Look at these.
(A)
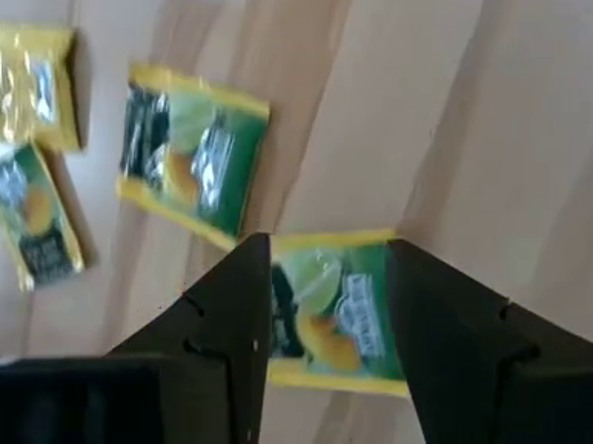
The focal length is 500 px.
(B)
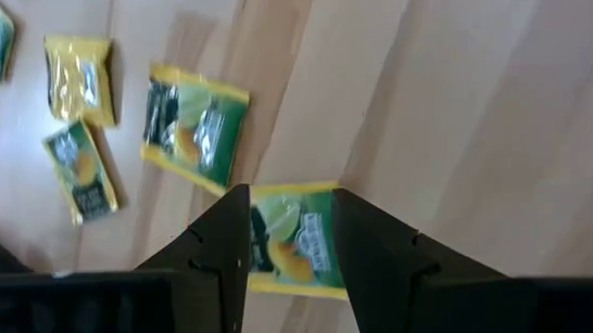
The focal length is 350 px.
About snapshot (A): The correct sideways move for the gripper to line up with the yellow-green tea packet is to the left.
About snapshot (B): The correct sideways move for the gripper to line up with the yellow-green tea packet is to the left.
